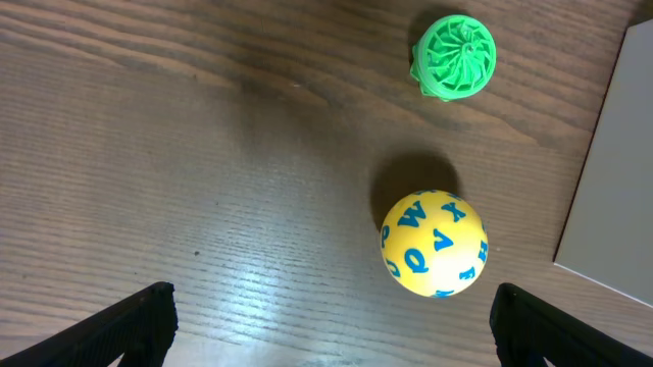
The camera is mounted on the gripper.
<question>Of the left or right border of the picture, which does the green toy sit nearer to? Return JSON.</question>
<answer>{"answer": "right"}</answer>
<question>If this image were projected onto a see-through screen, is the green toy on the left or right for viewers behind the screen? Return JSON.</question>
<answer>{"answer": "left"}</answer>
